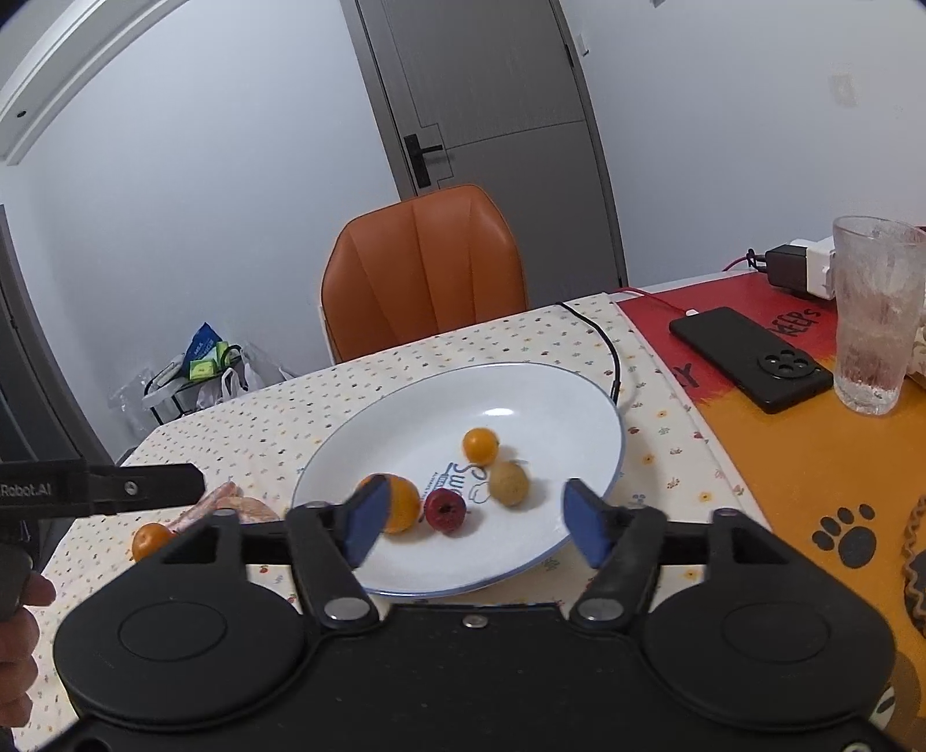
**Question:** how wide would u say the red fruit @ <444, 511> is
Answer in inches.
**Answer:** 1.0 in

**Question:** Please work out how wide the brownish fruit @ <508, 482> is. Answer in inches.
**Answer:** 1.0 in

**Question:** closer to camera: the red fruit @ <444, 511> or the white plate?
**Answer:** the red fruit

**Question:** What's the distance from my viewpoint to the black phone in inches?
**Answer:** 11.6 in

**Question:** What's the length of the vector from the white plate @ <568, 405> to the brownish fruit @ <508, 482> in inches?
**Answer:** 2.9 in

